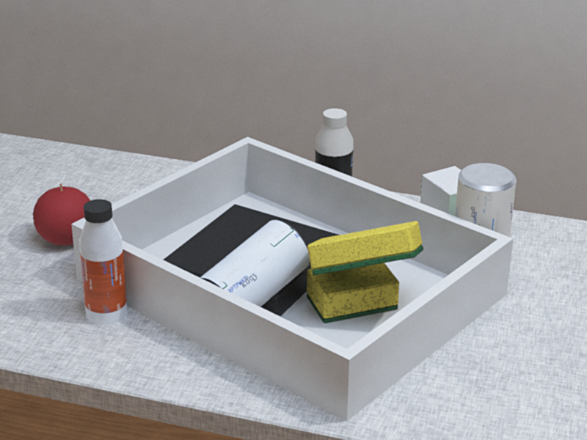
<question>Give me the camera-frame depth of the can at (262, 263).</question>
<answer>1.31 m</answer>
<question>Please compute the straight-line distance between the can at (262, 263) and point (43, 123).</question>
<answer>0.95 m</answer>
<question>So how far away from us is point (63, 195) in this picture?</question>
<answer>1.46 m</answer>
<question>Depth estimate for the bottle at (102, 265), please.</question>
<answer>1.30 m</answer>
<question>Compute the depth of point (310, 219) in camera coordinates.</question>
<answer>1.54 m</answer>
